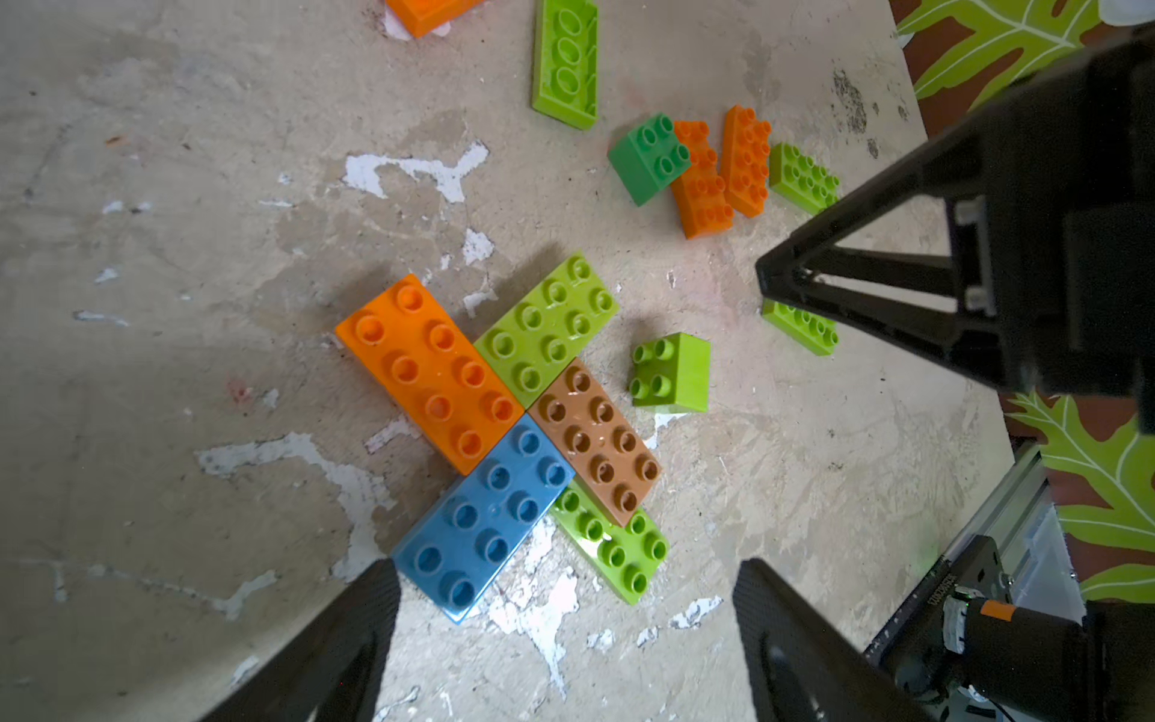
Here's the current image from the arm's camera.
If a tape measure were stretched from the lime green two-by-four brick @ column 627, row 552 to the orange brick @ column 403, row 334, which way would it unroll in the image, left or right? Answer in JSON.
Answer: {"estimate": "left"}
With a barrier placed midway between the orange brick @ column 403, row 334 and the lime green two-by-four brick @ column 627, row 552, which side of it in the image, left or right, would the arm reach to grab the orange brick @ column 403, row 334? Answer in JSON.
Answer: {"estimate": "left"}
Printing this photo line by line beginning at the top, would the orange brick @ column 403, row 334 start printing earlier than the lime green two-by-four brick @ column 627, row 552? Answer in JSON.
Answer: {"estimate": "yes"}
